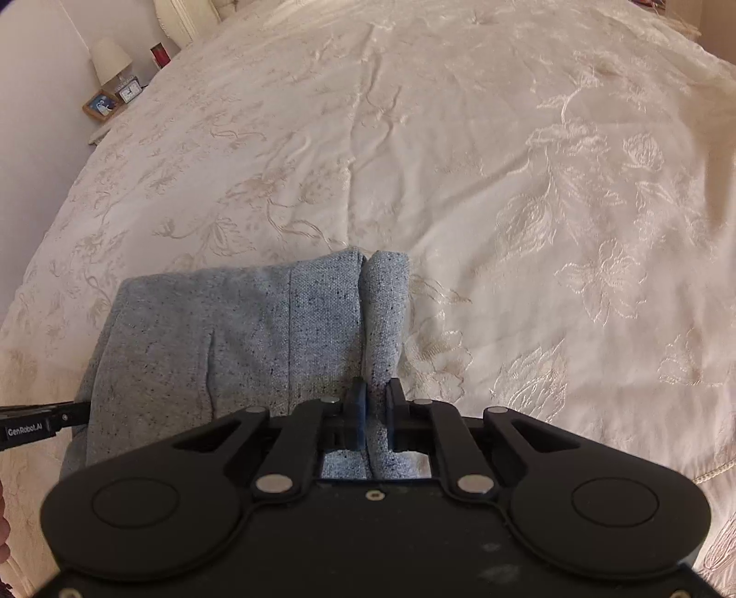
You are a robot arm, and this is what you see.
In terms of depth, which comes first from the camera: point (142, 125) or point (313, 231)? Point (313, 231).
Point (520, 433) or the embroidered bedspread at (506, 161), farther from camera? The embroidered bedspread at (506, 161).
Quick one: depth of point (287, 334)? 17.2 cm.
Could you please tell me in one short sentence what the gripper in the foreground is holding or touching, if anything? The gripper is pinching the edge of a grey piece of fabric.
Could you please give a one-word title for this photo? Folding
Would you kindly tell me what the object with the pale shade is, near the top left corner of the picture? A table lamp
